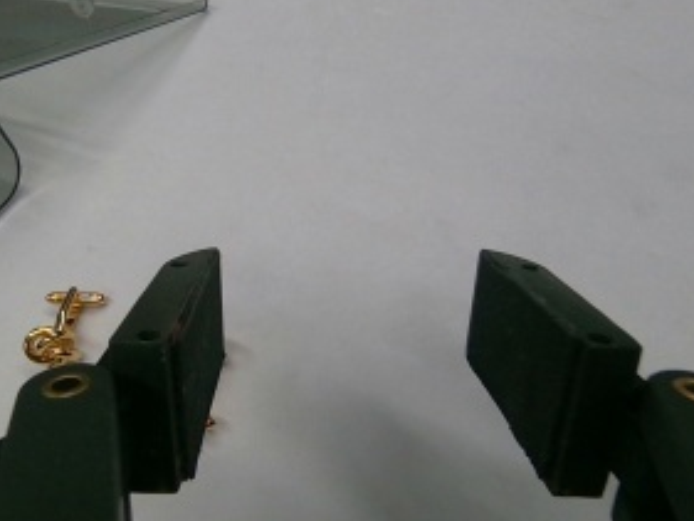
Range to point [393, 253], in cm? It's 15.9 cm away.
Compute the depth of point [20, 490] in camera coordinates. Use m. About 0.049 m from the camera.
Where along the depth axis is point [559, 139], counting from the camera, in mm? 184 mm or so.
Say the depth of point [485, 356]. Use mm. The depth is 97 mm.
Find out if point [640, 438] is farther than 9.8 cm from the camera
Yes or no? no
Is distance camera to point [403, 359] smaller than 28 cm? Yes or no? yes
